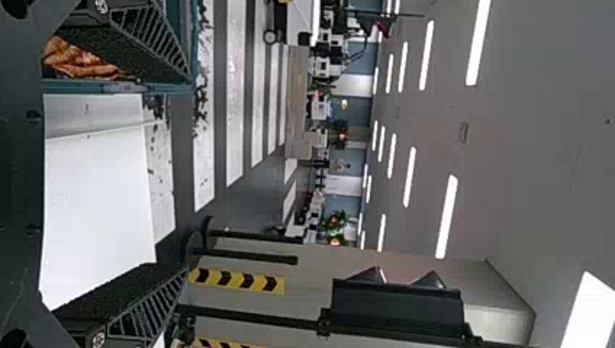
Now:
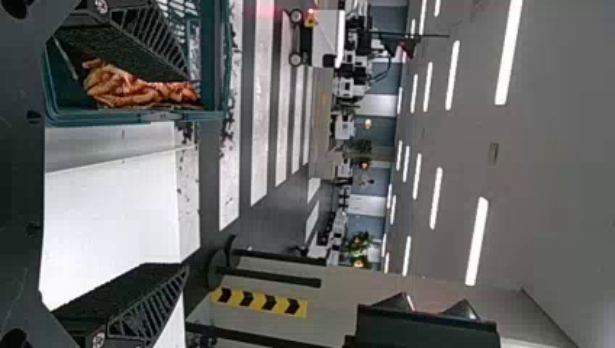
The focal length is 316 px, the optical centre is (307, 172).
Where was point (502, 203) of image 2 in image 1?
[471, 181]
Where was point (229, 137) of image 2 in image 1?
[203, 116]
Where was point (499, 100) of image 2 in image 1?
[470, 81]
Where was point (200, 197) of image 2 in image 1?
[174, 178]
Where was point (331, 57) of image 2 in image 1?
[306, 35]
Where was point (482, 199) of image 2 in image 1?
[452, 177]
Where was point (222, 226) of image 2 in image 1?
[198, 208]
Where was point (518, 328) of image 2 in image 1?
[481, 295]
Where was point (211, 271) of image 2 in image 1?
[187, 253]
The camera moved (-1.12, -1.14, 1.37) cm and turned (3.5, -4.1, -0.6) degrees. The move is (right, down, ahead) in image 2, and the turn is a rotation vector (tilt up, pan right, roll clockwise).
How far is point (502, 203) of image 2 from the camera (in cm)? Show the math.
Match in image 1: (471, 181)
Lens distortion: small
Without the rotation = (471, 181) rotated by (-3.5, 4.1, 0.6) degrees = (501, 203)
Disparity in x = 501 − 502 = -1 px, too small to triangulate
Depth by eye ≈ 346.4 cm
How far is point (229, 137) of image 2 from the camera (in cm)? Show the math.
Match in image 1: (203, 116)
Lens distortion: small
Without the rotation = (203, 116) rotated by (-3.5, 4.1, 0.6) degrees = (229, 136)
Disparity in y = 136 − 137 = -1 px, too small to triangulate
Depth by eye ≈ 266.8 cm
